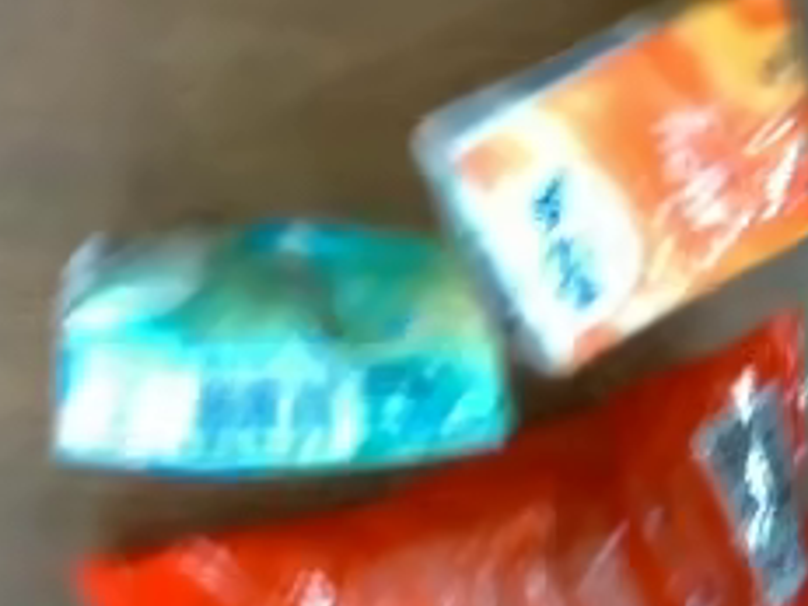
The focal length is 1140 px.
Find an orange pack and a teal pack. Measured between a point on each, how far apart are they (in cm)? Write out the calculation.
Orange pack: at (631, 169), depth: about 21.4 cm
Teal pack: at (281, 341), depth: about 18.3 cm
Gap across the image: about 6.6 cm
Depth gap = 21.4 - 18.3 = 3.1 cm
Distance = sqrt(gap across the image^2 + depth gap^2) = sqrt(6.6^2 + 3.1^2) = 7.3 cm
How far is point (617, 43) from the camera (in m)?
0.211
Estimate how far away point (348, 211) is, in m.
0.230
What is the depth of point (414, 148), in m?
0.230
